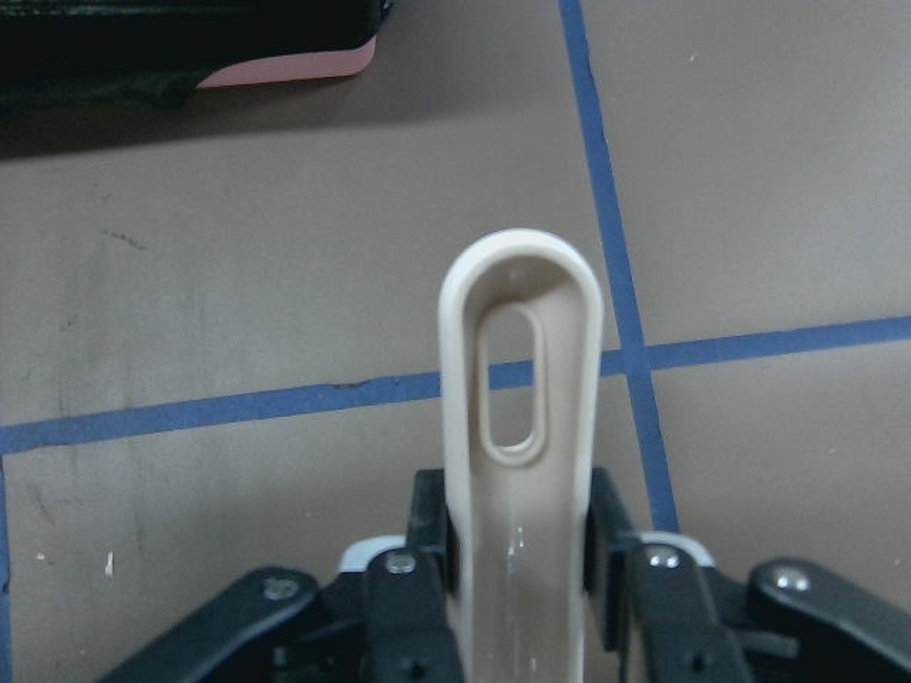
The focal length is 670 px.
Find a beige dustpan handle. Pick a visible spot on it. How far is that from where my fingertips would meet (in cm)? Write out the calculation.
Where the fingertips would meet: at (514, 500), depth ~ 15.9 cm
Beige dustpan handle: at (517, 498), depth ~ 15.5 cm
Ahead = object depth - fingertip depth = 15.5 - 15.9 = -0.4 cm
Right of the fingertips ~ 0.0 cm
Down from the fingertips ~ -0.2 cm
Straight-line distance = sqrt(ahead**2 + right**2 + down**2) = sqrt((-0.4)**2 + 0.0**2 + (-0.2)**2) = 0.4 cm
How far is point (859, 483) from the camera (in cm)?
25.9
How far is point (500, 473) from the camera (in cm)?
15.5
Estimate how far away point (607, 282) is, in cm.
26.5
